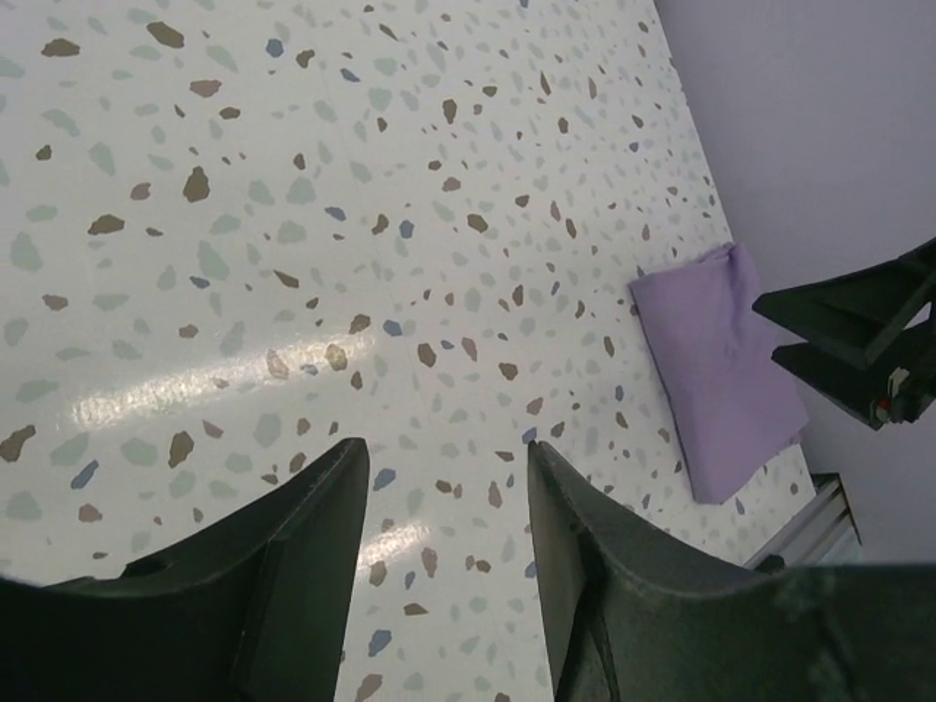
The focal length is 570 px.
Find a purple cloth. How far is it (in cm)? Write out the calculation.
Position in the image: (739, 413)
Endpoints: (687, 266), (755, 471)
Size in pixels = √((755 - 687)² + (471 - 266)²) = 216 px
Physical size ≈ 23.3 cm
Distance = focal length × physical size / size in pixels = 570 × 23.3 / 216 = 61.5 cm
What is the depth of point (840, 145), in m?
0.65
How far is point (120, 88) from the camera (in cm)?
34.0
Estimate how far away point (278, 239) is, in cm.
37.9
